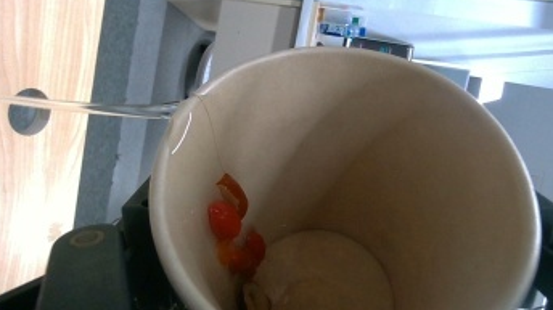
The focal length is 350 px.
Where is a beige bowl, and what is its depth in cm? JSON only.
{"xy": [364, 151], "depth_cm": 12.5}
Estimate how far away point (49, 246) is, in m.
0.422
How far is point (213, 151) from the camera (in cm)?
9.3
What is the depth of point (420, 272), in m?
0.110
